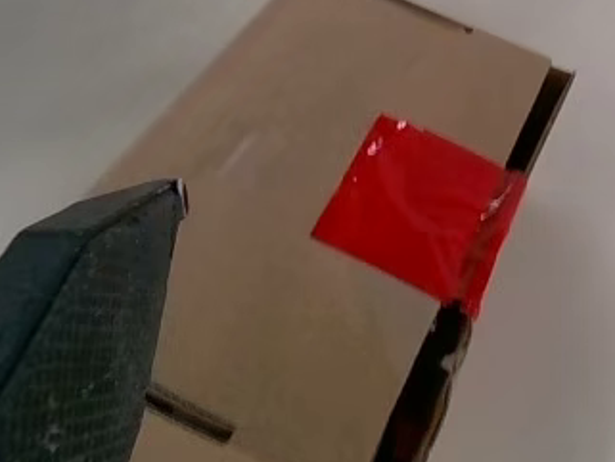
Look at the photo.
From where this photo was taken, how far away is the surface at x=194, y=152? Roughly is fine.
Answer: Close to 20 centimetres.
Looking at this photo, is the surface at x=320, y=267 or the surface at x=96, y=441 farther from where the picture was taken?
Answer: It's the surface at x=320, y=267.
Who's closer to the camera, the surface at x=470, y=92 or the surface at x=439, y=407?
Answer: The surface at x=439, y=407 is closer.
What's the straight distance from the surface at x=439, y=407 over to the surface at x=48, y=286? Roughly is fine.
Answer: roughly 11 centimetres
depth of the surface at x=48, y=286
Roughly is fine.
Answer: Roughly 7 centimetres from the viewpoint.
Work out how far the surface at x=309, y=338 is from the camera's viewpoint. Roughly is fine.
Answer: Approximately 17 centimetres.
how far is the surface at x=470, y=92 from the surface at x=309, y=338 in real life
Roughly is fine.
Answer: approx 9 centimetres
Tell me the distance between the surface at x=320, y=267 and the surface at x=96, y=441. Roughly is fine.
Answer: Just about 10 centimetres.
